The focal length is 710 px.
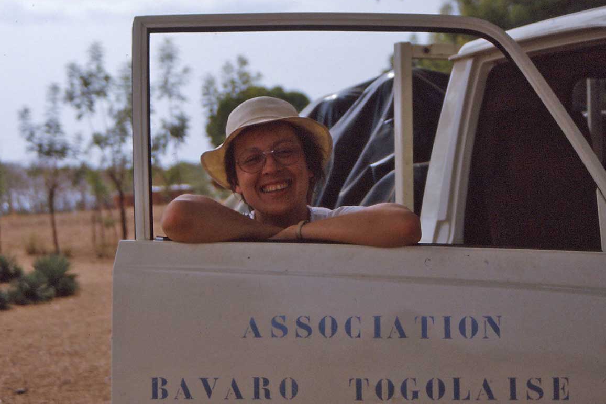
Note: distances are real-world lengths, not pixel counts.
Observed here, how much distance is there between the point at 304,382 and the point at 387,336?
23cm

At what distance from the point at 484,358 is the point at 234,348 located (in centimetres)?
60

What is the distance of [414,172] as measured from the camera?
9.94 feet

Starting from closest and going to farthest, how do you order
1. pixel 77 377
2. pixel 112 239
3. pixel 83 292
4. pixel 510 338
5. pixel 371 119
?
pixel 510 338
pixel 371 119
pixel 77 377
pixel 83 292
pixel 112 239

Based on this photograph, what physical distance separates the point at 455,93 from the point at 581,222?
67cm

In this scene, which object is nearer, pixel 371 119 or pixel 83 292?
pixel 371 119

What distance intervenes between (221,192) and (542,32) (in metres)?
6.76

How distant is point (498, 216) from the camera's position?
2695 millimetres

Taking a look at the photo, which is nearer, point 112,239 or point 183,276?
point 183,276

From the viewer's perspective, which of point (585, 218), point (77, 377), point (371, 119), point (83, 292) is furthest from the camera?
point (83, 292)

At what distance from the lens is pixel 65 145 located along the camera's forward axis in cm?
1239

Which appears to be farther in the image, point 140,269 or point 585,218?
point 585,218

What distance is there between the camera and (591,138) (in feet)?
9.06

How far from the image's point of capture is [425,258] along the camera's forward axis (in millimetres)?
1774

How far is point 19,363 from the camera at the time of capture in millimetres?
6630

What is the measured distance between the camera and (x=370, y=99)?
3.62 m

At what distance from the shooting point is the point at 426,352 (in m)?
1.72

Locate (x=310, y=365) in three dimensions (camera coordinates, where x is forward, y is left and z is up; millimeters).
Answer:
(1713, -18, -391)

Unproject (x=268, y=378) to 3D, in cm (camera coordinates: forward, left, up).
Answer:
(171, 8, -42)

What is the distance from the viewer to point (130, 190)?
16.2 m

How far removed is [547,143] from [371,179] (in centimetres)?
81

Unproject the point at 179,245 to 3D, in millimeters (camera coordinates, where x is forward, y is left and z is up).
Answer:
(1799, 311, -110)

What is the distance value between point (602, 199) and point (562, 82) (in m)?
0.92
